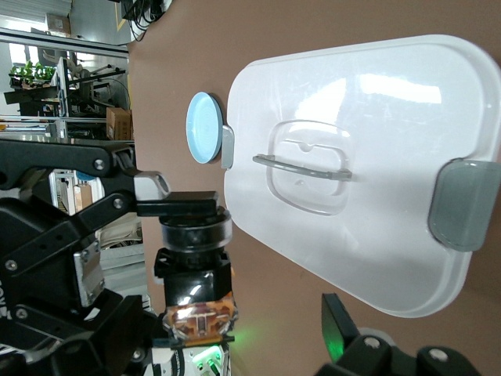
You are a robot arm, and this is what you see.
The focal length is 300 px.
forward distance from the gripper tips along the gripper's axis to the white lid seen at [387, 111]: 4.0 inches
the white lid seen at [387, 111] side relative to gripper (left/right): right
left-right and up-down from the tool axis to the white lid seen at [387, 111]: right: 4.9 inches, up: 4.5 inches
